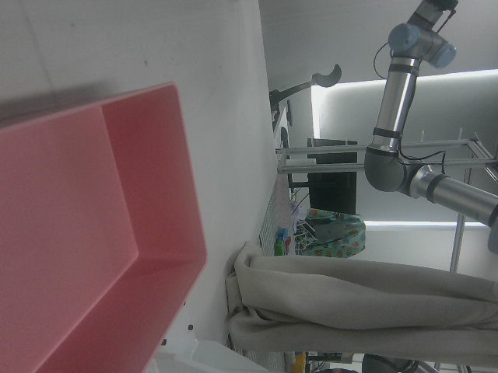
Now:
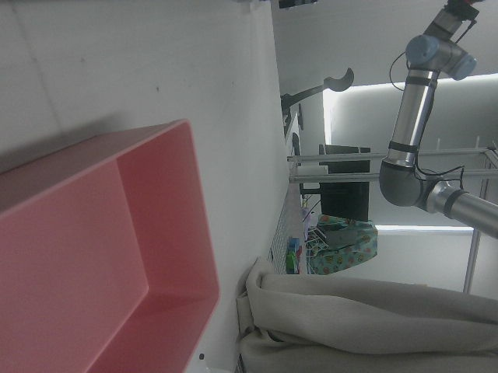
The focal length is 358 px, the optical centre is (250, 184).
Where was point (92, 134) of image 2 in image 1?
[82, 97]
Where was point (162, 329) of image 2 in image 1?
[151, 288]
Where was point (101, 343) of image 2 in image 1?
[92, 300]
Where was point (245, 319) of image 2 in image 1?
[233, 299]
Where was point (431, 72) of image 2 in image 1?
[413, 60]
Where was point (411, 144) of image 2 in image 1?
[394, 130]
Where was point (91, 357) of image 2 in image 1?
[82, 311]
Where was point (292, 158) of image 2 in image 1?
[280, 150]
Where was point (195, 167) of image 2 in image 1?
[183, 130]
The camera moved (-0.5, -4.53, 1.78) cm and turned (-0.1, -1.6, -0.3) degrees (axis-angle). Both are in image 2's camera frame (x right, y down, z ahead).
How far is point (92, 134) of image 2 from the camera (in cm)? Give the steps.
In image 1: (82, 97)
Lens distortion: small
Without the rotation = (82, 97) rotated by (0.1, 1.6, 0.3) degrees = (94, 97)
Disparity in y = 97 − 134 = -37 px
Pixels from centre = 97 − 184 = -87 px
Depth = (focal length × move down − pixels from centre × move ahead) ÷ disparity = (358 × (-4.53) − (-87) × 1.78) ÷ (-37) = (-1621.74 − (-154.86)) ÷ (-37) = -1466.88 ÷ (-37) = 39.6 cm
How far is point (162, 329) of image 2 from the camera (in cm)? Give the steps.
In image 1: (151, 288)
Lens distortion: small
Without the rotation = (151, 288) rotated by (0.1, 1.6, 0.3) degrees = (161, 286)
Disparity in y = 286 − 329 = -43 px
Pixels from centre = 286 − 184 = 102 px
Depth = (focal length × move down − pixels from centre × move ahead) ÷ disparity = (358 × (-4.53) − 102 × 1.78) ÷ (-43) = (-1621.74 − 181.56) ÷ (-43) = -1803.3 ÷ (-43) = 41.9 cm
